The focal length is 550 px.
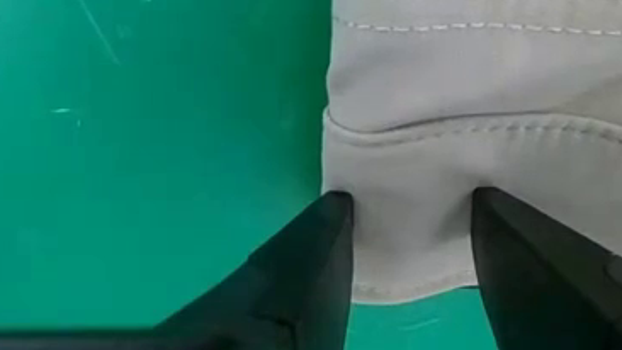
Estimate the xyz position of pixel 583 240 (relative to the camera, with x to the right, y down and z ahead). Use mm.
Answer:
(39, 9, 77)

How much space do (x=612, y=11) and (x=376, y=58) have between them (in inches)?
1.72

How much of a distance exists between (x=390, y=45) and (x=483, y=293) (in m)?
0.047

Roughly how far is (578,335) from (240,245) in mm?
72

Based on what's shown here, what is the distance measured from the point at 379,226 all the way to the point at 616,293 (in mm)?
53

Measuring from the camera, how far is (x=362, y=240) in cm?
11.3

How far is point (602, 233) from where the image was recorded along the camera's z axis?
11.1cm

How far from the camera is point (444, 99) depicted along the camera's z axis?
102 millimetres

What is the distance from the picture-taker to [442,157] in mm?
106

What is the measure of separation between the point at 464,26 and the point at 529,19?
0.012 metres

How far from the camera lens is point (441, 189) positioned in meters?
0.108

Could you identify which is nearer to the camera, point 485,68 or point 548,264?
point 548,264

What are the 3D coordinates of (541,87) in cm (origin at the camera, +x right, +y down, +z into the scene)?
(4.4, -1.7, 10.0)

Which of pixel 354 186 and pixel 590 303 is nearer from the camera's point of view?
pixel 590 303

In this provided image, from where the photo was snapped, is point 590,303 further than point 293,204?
No

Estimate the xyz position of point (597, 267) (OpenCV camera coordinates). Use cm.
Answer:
(3.7, 1.2, 6.9)

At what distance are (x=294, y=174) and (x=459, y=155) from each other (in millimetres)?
33

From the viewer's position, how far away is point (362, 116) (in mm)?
104

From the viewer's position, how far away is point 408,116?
0.339ft

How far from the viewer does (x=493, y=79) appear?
0.329ft

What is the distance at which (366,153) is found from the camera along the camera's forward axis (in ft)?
0.345
